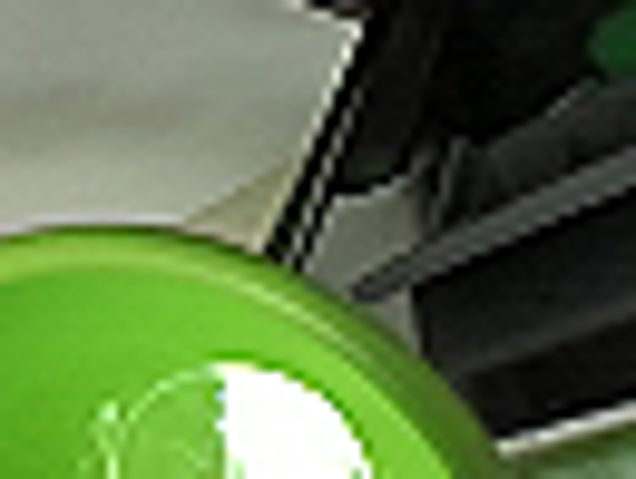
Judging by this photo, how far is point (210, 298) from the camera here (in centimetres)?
16.7

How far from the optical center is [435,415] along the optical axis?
13.3 cm

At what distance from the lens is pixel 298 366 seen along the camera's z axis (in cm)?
17.8

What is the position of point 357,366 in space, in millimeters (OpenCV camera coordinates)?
(6, 20, 135)

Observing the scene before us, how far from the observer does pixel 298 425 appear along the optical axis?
18.3cm

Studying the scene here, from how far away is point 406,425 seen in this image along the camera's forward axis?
0.157 metres

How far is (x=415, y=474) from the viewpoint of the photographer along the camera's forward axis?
169 mm

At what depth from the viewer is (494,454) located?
133 millimetres

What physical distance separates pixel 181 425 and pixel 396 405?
7.0cm

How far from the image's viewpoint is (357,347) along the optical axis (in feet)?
0.439

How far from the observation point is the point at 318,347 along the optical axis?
0.510ft

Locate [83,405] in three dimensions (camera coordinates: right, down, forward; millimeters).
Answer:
(-51, 37, 199)

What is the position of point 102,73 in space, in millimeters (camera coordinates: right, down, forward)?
(-173, -135, 738)
